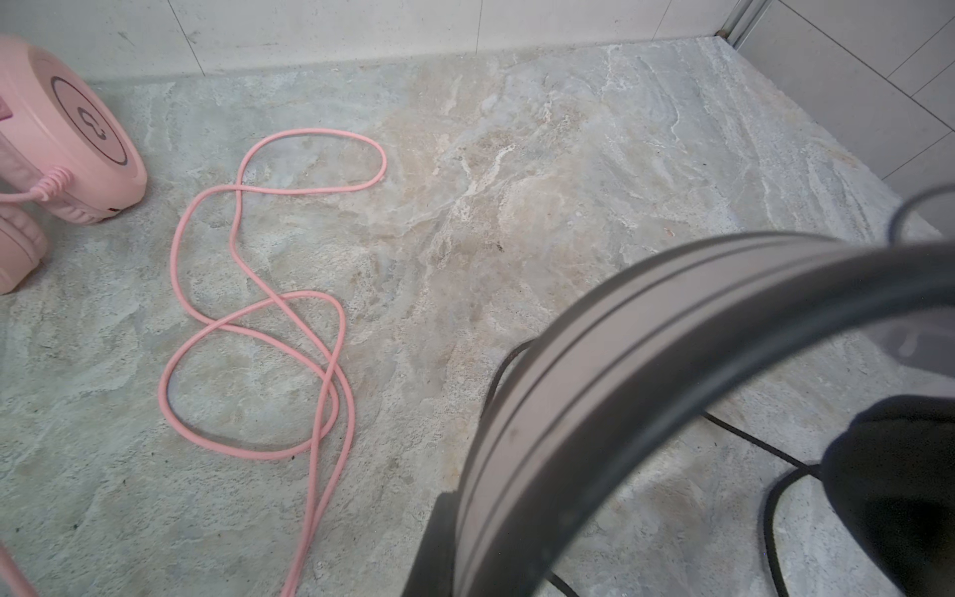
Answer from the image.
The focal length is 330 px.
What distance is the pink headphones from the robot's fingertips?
About 11.8 inches.
